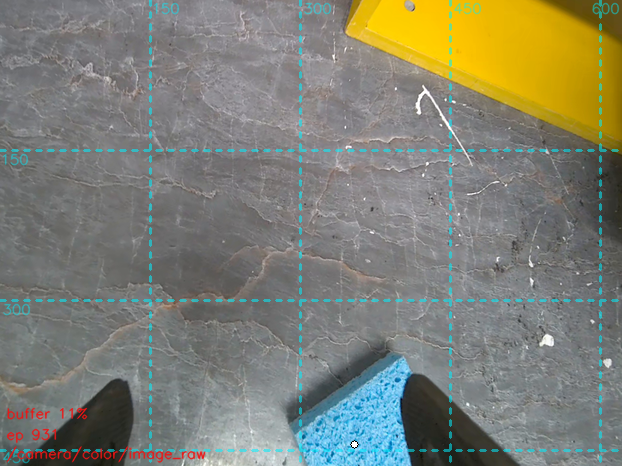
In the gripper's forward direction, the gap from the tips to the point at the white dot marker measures 0.046 meters.
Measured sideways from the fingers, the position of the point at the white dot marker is 0.048 meters right.
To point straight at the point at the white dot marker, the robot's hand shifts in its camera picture down.
